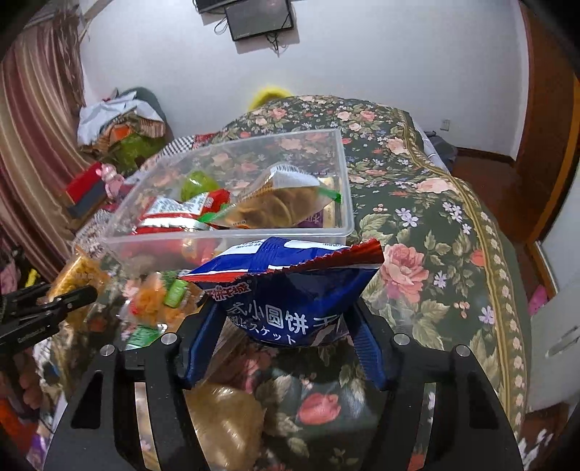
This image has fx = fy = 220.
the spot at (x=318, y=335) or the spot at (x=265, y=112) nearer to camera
The spot at (x=318, y=335)

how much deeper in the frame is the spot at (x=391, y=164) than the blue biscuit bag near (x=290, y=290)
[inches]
Around 12.9 inches

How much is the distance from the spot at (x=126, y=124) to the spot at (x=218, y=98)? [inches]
Around 28.1 inches

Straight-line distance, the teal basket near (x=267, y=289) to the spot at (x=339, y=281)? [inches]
Not in view

